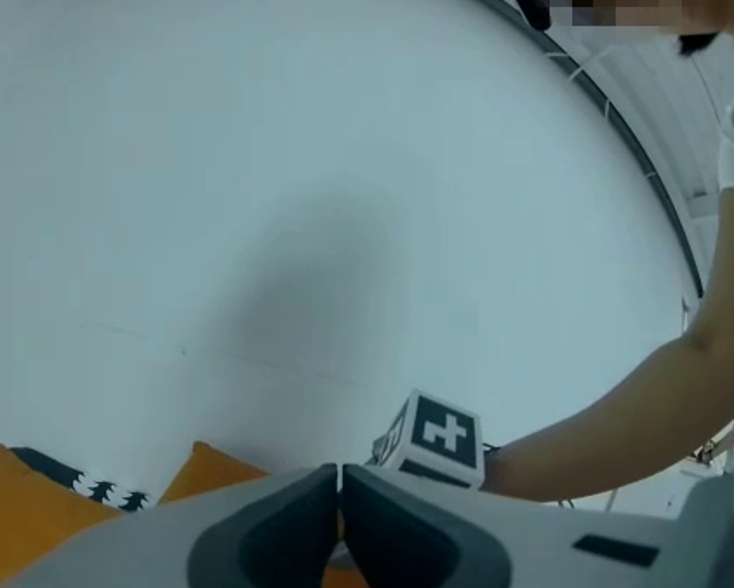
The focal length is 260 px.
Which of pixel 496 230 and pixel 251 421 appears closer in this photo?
pixel 251 421

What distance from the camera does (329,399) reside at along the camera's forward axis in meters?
0.436

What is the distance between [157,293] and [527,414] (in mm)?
872

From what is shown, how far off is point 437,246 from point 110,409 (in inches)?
27.55

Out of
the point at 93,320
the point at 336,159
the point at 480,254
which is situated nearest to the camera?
the point at 93,320

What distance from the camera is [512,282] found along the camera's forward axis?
63.3 cm

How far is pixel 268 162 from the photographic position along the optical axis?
0.455 m

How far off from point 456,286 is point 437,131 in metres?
0.394

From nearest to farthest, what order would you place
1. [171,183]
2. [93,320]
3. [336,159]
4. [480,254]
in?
[93,320] < [171,183] < [336,159] < [480,254]

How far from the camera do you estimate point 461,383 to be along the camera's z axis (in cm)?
53.8

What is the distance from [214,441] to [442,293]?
52.1cm

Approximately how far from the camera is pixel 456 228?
0.591 metres

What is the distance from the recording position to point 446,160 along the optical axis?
2.012ft

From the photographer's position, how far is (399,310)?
0.509 metres

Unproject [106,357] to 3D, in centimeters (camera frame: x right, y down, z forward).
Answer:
(-42.7, 9.0, 30.3)

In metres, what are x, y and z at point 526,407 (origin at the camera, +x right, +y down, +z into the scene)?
(0.424, 0.282, 0.600)

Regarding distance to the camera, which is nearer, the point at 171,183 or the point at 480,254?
the point at 171,183

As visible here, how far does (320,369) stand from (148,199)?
0.435 meters

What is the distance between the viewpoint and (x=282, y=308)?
429 millimetres

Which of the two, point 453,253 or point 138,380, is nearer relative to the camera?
point 138,380

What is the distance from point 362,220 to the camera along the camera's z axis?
0.508 metres

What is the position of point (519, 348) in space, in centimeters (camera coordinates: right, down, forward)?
(38.5, 12.7, 61.3)

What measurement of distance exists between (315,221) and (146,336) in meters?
0.355
